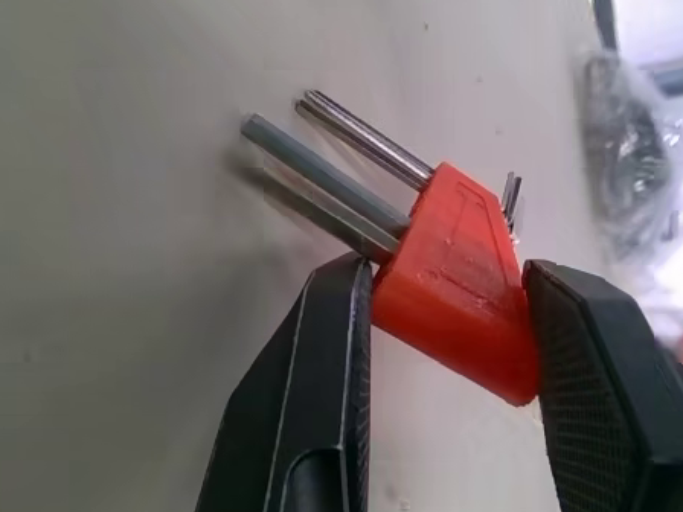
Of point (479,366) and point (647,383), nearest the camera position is point (647,383).
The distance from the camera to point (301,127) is 0.113 metres.
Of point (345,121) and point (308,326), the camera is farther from point (345,121).
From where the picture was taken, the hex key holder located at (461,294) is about 0.090 metres away.
